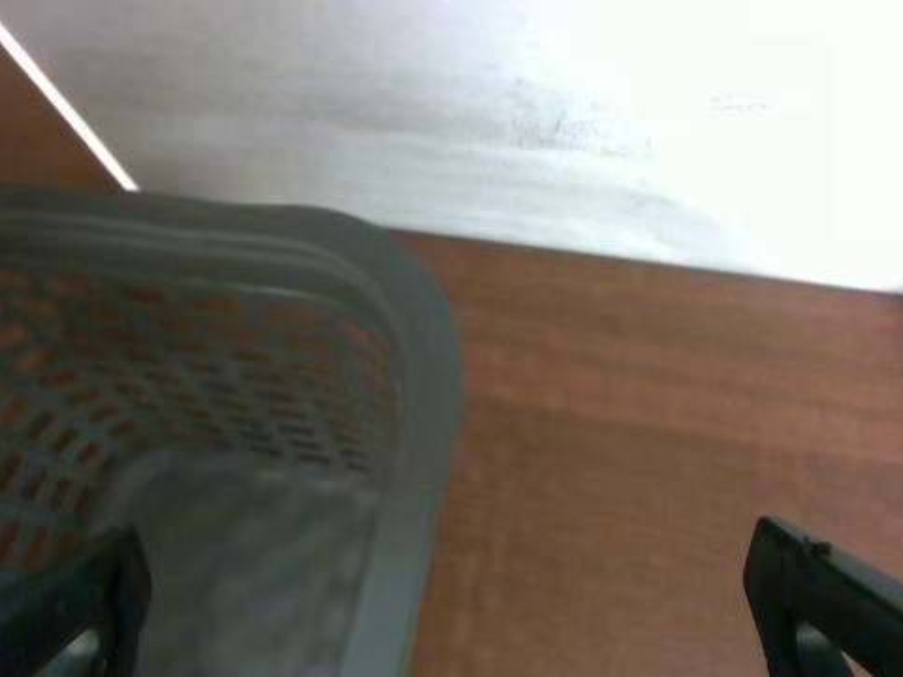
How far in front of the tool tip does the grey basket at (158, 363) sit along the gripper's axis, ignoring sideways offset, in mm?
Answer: 220mm.
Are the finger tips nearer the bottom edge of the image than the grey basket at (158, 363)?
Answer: Yes.
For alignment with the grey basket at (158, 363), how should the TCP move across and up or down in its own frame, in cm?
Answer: Left 15.9cm and down 8.5cm.
